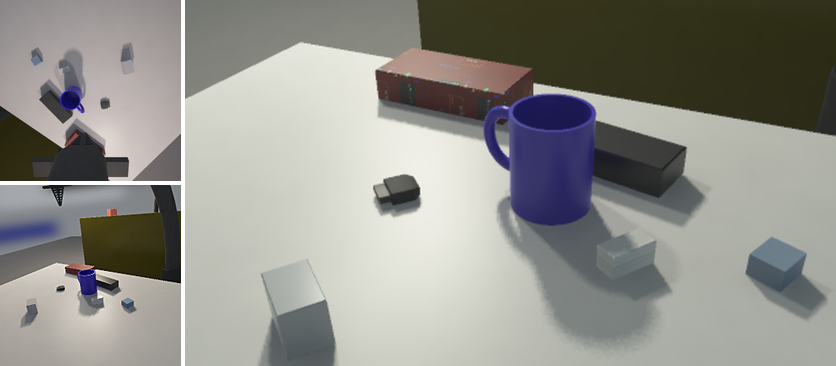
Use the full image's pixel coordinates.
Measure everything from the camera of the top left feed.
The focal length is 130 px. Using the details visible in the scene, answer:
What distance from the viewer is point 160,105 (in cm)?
50.4

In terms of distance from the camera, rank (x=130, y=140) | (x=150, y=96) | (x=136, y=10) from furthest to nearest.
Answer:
(x=130, y=140)
(x=150, y=96)
(x=136, y=10)

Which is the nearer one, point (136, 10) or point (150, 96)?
point (136, 10)

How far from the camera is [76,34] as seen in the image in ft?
1.478

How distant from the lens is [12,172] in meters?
0.630

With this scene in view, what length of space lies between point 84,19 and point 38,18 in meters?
0.156

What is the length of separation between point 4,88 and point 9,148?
42.2 centimetres

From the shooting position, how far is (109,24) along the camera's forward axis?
44.4cm

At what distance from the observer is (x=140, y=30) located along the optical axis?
0.448m

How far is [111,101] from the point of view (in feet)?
1.645

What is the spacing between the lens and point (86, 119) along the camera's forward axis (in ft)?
1.696

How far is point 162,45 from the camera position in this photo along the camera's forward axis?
1.502 ft

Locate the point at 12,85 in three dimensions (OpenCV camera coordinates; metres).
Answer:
(-0.295, -0.020, 0.489)

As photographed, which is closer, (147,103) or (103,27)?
(103,27)

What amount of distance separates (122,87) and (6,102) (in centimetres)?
45.3

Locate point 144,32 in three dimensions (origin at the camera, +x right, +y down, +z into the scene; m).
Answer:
(0.189, -0.203, 0.449)

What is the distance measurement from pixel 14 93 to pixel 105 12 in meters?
0.447
